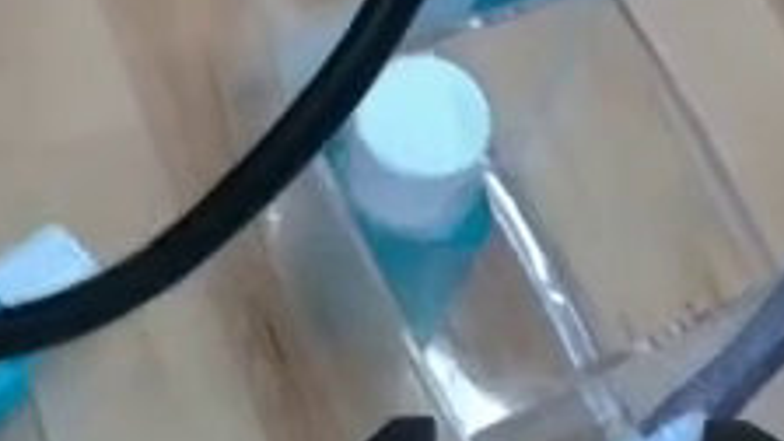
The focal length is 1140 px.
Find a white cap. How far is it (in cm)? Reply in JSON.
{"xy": [418, 138], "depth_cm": 22.4}
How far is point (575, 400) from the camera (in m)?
0.271
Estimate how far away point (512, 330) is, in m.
0.274
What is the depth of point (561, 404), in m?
0.270
